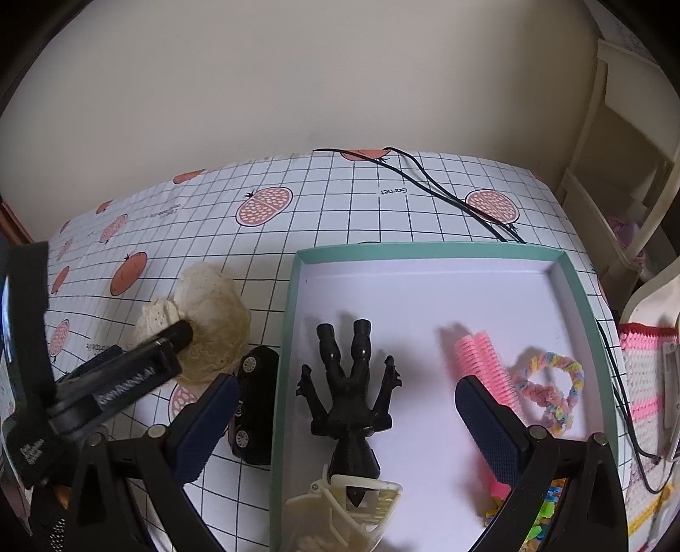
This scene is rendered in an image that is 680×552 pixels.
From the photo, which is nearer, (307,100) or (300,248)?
(300,248)

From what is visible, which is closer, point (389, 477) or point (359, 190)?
point (389, 477)

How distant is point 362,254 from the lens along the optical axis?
0.19 metres

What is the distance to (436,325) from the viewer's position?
0.581 ft

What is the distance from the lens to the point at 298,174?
302mm

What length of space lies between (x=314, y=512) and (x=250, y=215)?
0.28 meters

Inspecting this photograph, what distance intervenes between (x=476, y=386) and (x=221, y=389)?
96 millimetres

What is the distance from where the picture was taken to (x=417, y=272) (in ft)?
0.66

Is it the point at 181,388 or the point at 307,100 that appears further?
the point at 307,100

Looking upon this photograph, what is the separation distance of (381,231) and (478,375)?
0.15 meters

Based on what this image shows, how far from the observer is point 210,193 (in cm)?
30.7

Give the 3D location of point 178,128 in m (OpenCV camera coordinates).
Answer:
(-0.289, -0.298, 0.310)

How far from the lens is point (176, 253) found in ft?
0.82

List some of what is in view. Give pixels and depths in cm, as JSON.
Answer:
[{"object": "checked cloth", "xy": [340, 204], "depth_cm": 26.1}, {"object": "green-rimmed tray", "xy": [425, 249], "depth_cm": 18.6}, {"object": "scrunchie", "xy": [528, 383], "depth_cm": 12.7}]

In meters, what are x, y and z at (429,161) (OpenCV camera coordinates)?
(0.111, -0.183, 0.297)

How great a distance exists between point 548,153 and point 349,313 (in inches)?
17.15

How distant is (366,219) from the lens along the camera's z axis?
9.66 inches

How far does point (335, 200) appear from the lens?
265 millimetres
